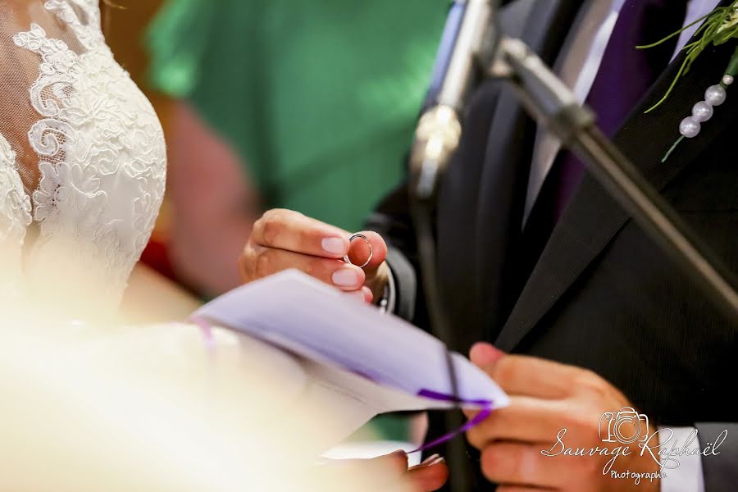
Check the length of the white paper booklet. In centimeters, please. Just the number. 19.1
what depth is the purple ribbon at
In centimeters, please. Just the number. 68.7
